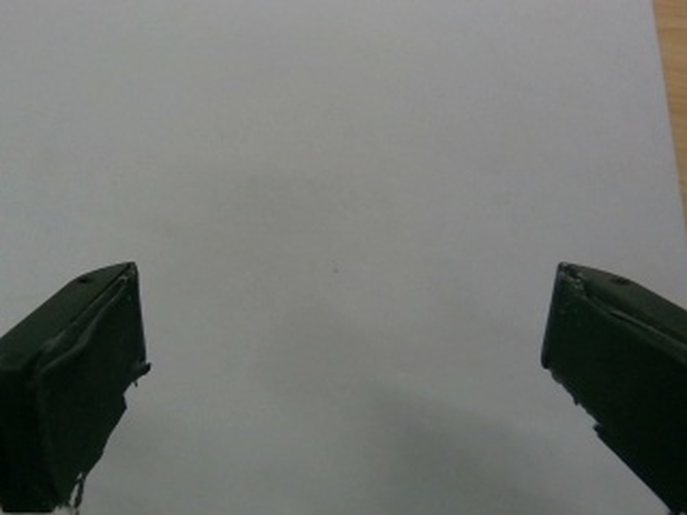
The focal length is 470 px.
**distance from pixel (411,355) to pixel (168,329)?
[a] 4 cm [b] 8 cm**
[b] 8 cm

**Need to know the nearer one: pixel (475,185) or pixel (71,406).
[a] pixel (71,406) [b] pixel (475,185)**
[a] pixel (71,406)

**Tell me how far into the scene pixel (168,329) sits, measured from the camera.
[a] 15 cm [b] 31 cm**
[a] 15 cm

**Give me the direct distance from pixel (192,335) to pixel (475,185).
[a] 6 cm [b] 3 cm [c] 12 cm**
[c] 12 cm

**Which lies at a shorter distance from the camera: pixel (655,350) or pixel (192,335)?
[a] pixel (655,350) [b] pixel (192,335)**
[a] pixel (655,350)

